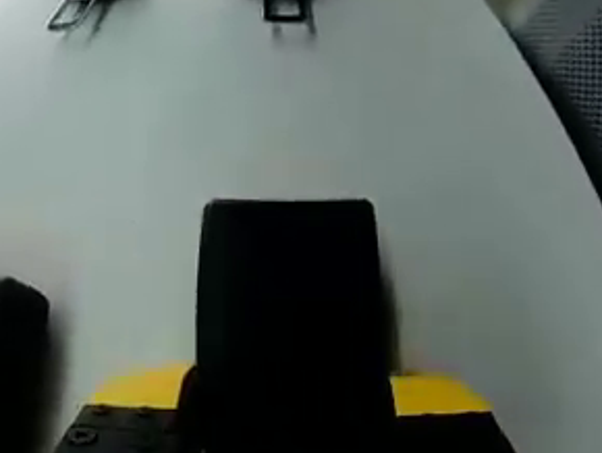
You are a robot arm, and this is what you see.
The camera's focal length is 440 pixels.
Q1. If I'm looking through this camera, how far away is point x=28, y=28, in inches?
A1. Approximately 7.8 in

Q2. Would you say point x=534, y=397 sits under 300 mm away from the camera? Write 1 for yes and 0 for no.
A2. 1

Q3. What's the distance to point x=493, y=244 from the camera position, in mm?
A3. Approximately 152 mm

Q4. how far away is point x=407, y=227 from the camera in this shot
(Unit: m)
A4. Approximately 0.154 m

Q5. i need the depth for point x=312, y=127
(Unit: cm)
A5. Approximately 17.2 cm

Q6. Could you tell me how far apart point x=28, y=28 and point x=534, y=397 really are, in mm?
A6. Approximately 299 mm

